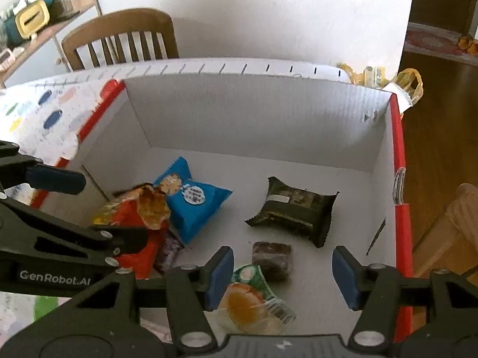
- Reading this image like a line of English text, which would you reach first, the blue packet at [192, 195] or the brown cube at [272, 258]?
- The blue packet
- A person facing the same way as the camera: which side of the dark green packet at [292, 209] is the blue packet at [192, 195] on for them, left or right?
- Left
